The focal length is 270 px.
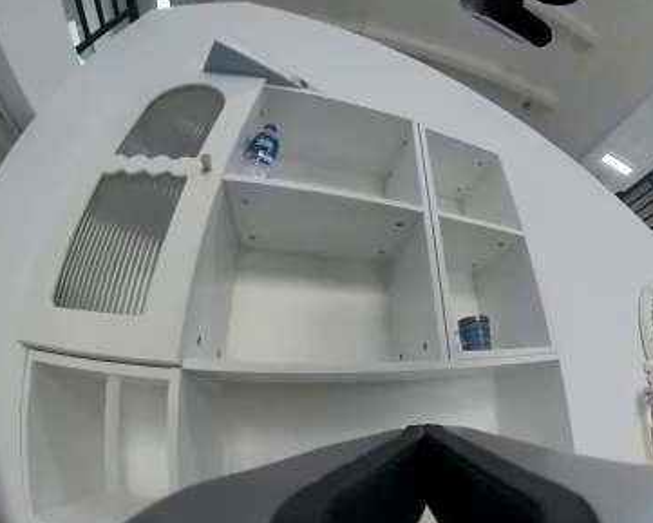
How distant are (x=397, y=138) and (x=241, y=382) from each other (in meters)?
0.74

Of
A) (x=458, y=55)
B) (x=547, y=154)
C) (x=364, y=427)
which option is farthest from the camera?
(x=458, y=55)

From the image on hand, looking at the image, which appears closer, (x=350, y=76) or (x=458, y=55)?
(x=350, y=76)

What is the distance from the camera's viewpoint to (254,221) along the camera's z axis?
0.61 m

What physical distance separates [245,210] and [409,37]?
457.4 cm

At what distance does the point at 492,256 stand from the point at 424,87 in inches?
43.01

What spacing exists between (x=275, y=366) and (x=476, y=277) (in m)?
0.64

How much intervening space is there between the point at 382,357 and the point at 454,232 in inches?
13.62

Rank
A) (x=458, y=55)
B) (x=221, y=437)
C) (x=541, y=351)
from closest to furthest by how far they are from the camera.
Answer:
(x=541, y=351), (x=221, y=437), (x=458, y=55)

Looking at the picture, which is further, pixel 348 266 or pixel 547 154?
pixel 547 154

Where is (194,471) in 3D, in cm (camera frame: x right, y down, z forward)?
(-21.1, 28.9, 33.7)

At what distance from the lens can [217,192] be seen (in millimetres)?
481

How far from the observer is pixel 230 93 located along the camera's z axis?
599 mm

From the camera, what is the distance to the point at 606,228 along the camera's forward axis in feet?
3.17

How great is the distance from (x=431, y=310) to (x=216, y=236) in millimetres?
407

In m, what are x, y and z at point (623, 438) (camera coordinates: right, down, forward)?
(1.029, 0.665, 0.481)

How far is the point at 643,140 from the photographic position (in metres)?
2.30

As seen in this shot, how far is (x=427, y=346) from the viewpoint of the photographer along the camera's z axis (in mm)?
454

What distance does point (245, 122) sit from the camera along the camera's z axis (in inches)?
22.19

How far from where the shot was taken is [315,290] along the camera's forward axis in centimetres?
67.9

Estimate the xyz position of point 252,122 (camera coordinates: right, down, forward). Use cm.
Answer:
(-18.0, -31.3, 61.6)

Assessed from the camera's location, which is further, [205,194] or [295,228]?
[295,228]

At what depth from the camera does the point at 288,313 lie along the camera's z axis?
2.127 feet
